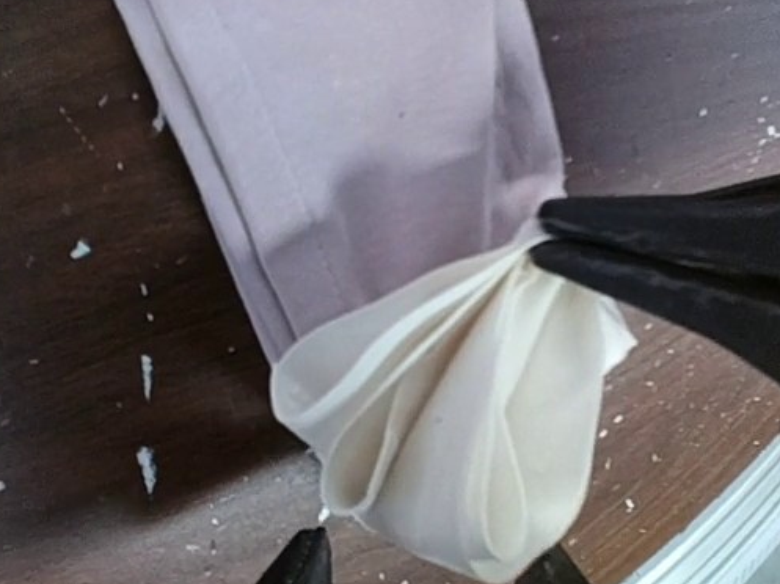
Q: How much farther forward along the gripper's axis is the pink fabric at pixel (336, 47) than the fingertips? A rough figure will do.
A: 5cm or so.
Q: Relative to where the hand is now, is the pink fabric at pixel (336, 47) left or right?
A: My answer: left.
